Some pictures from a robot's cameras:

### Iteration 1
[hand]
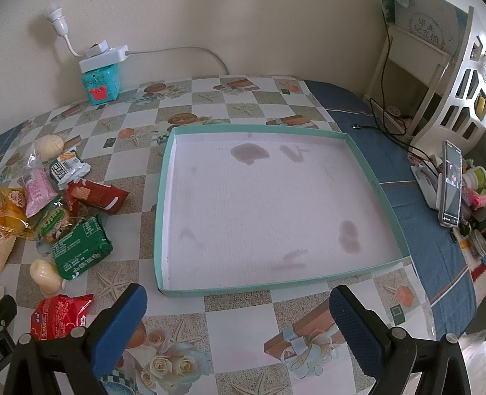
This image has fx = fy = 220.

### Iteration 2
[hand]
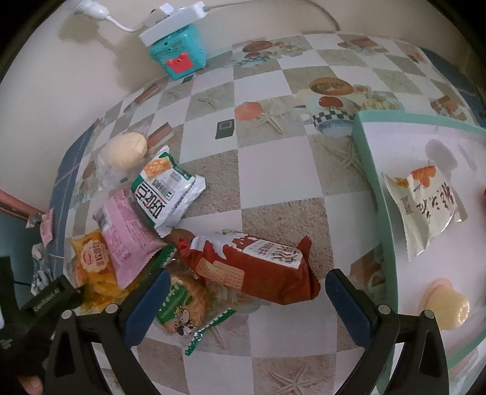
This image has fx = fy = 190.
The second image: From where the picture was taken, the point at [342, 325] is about 10.3 centimeters away.
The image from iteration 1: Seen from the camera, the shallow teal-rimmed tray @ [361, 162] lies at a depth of 31.2 centimeters.
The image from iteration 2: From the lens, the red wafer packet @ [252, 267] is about 9.3 centimeters away.
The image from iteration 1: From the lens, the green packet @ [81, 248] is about 17.8 centimeters away.
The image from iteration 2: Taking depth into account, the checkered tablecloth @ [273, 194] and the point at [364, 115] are 10.2 centimeters apart.
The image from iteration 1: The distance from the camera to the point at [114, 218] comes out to 22.9 centimeters.
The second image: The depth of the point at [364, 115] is 11.0 centimeters.
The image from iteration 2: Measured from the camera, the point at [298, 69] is 17.8 centimeters away.
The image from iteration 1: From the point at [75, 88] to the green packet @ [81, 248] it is 48.3 centimeters.
